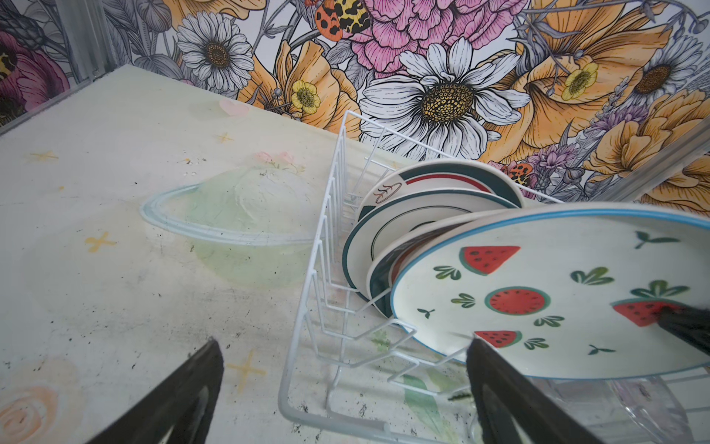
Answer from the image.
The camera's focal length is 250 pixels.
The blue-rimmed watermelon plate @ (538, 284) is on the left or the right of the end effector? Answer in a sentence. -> In this image, the blue-rimmed watermelon plate @ (538, 284) sits on the gripper's right.
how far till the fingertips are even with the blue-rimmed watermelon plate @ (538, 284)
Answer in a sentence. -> Along the gripper's pointing direction, the blue-rimmed watermelon plate @ (538, 284) lies ahead of the fingertips by 7 cm.
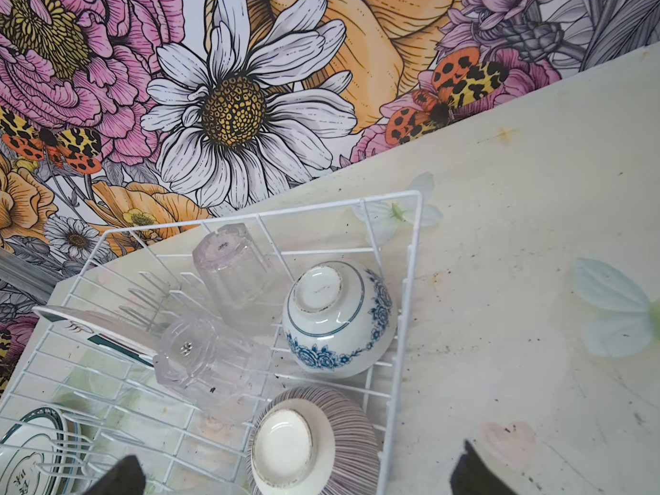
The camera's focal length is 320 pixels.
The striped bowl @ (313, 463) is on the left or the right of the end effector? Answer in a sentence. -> In this image, the striped bowl @ (313, 463) sits on the gripper's right.
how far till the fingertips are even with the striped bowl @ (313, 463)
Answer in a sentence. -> Along the gripper's pointing direction, the striped bowl @ (313, 463) lies ahead of the fingertips by 8 cm.
